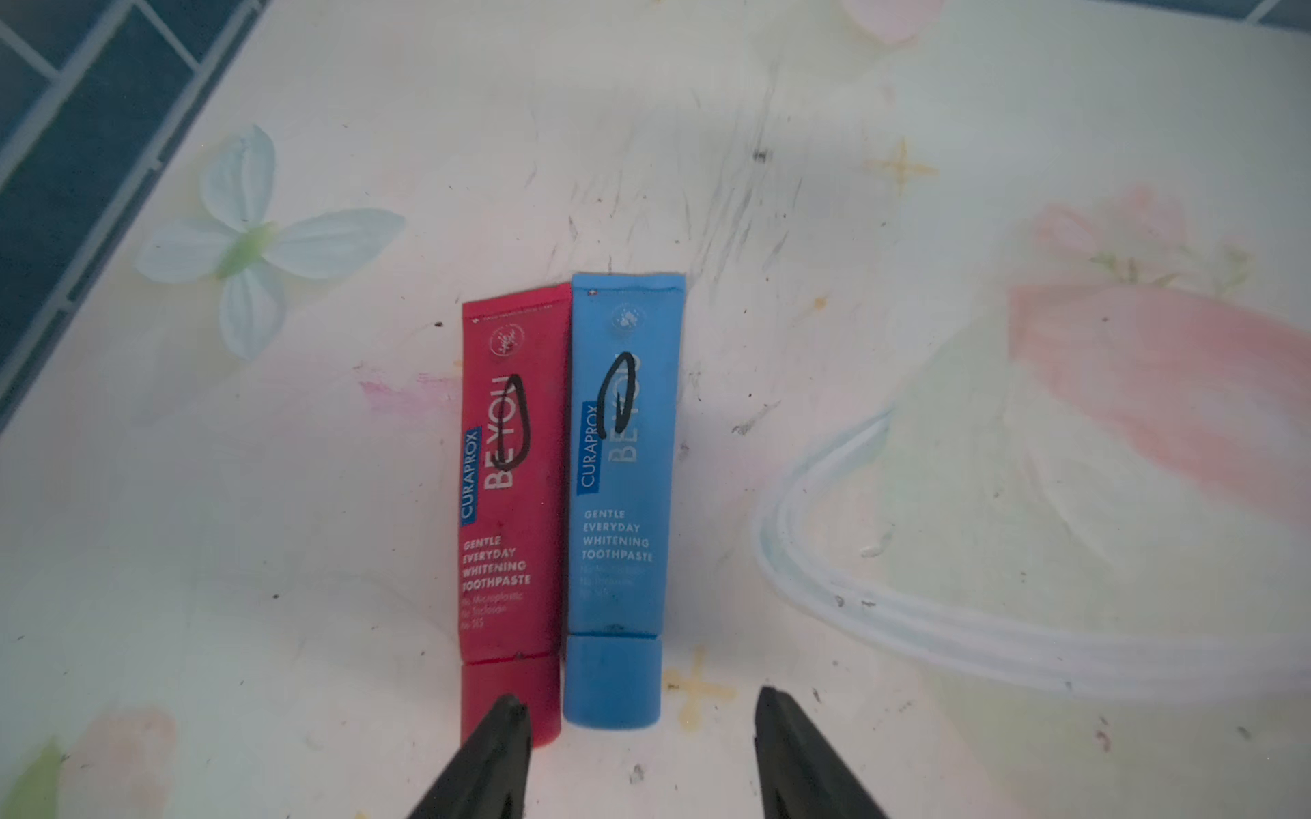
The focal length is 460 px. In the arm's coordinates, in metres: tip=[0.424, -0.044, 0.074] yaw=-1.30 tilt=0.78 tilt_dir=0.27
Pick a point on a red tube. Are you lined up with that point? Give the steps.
Red tube: at (516, 328)
Spot straight below the gripper: (645, 657)
Error right in the image: about -0.049 m
Error up in the image: about 0.108 m
Image right, in the arm's axes = (cos(yaw), sin(yaw)) = (cos(-1.30), sin(-1.30)) = (0.267, -0.964)
Image up, in the arm's axes = (-sin(yaw), cos(yaw)) = (0.964, 0.267)
Move = error right * image right + error up * image up = -0.049 * (0.267, -0.964) + 0.108 * (0.964, 0.267) = (0.091, 0.076) m
New position = tip + move = (0.424, -0.044) + (0.091, 0.076) = (0.515, 0.032) m
Distance to move = sqrt(0.091^2 + 0.076^2) = 0.119 m
Lined up (within 0.02 m)? 0.119 >= 0.02, so no
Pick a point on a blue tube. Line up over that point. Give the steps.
Blue tube: at (625, 308)
Spot straight below the gripper: (645, 657)
Error right in the image: about -0.006 m
Error up in the image: about 0.112 m
Image right, in the arm's axes = (cos(yaw), sin(yaw)) = (cos(-1.30), sin(-1.30)) = (0.267, -0.964)
Image up, in the arm's axes = (-sin(yaw), cos(yaw)) = (0.964, 0.267)
Move = error right * image right + error up * image up = -0.006 * (0.267, -0.964) + 0.112 * (0.964, 0.267) = (0.106, 0.036) m
New position = tip + move = (0.424, -0.044) + (0.106, 0.036) = (0.530, -0.008) m
Distance to move = sqrt(0.106^2 + 0.036^2) = 0.112 m
Lined up to begin with (within 0.02 m)? 0.112 >= 0.02, so no
